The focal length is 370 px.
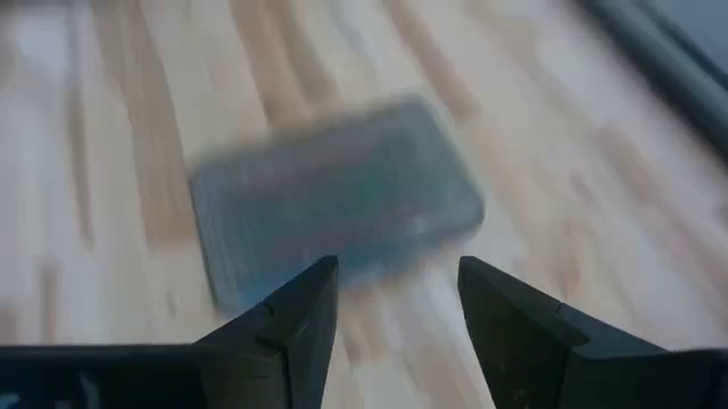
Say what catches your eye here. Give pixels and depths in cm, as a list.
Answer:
- box [341, 193]: 33.3 cm

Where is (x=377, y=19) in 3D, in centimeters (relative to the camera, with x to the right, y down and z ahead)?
(1.5, -21.6, 42.4)

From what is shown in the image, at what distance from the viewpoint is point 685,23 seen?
1.426ft

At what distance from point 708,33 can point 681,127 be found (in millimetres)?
160

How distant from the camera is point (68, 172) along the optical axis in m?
0.336

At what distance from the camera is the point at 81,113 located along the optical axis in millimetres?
363

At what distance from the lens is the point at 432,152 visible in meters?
0.351

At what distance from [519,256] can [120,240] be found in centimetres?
33.9

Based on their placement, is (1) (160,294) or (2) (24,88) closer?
(1) (160,294)

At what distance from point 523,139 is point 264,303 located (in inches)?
13.62

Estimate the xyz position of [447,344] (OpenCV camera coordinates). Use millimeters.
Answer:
(64, 106, 282)

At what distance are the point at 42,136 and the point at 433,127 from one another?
1.242 feet

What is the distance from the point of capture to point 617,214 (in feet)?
1.080

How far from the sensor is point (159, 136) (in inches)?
13.91

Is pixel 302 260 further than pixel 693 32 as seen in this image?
No

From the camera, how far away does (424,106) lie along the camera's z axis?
37.3cm

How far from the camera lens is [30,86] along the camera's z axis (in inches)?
14.76

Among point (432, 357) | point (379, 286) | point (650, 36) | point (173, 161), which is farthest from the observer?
point (650, 36)
